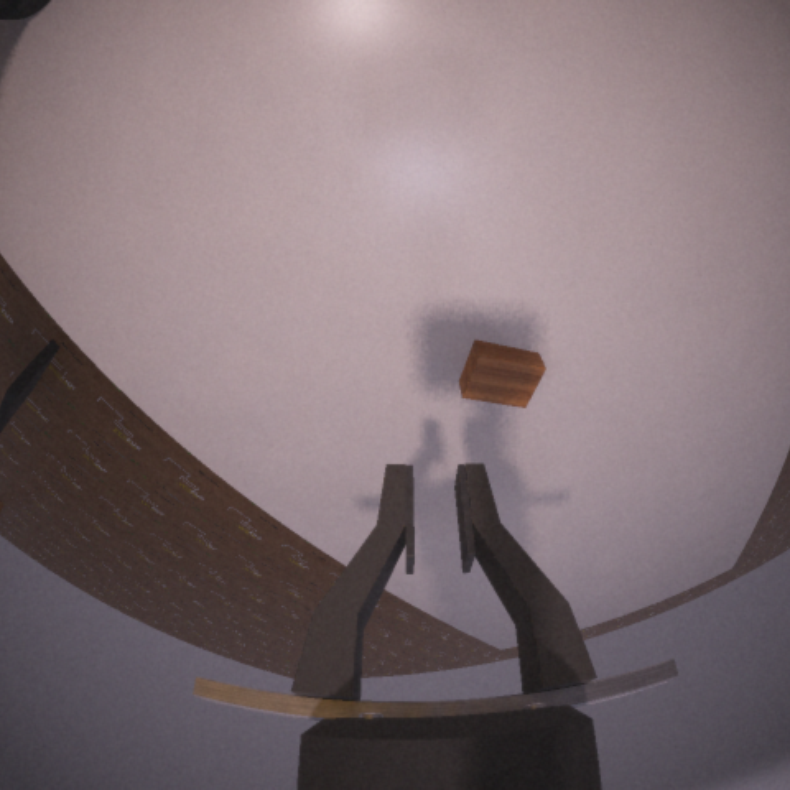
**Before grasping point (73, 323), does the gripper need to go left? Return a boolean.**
true

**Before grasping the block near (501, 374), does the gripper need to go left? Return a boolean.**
false

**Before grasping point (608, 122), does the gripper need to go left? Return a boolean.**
false

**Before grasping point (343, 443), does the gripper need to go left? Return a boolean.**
true

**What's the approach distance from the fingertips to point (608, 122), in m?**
around 0.136m

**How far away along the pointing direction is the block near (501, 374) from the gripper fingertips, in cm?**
around 11.9cm

